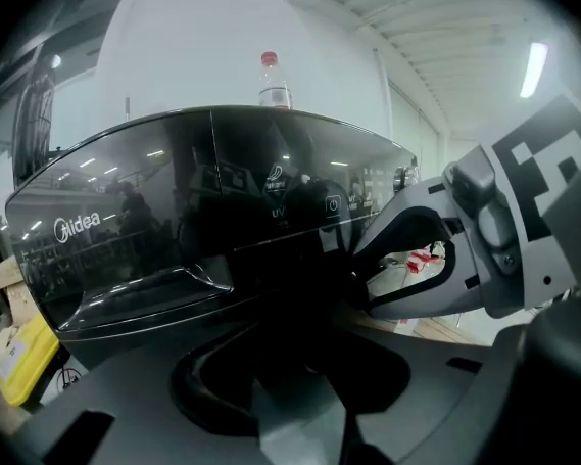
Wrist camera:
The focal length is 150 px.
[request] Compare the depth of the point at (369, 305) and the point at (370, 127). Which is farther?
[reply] The point at (370, 127)
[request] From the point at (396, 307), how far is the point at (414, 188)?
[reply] About 0.101 m
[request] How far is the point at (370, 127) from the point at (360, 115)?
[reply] About 0.163 m
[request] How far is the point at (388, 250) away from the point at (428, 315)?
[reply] About 0.073 m
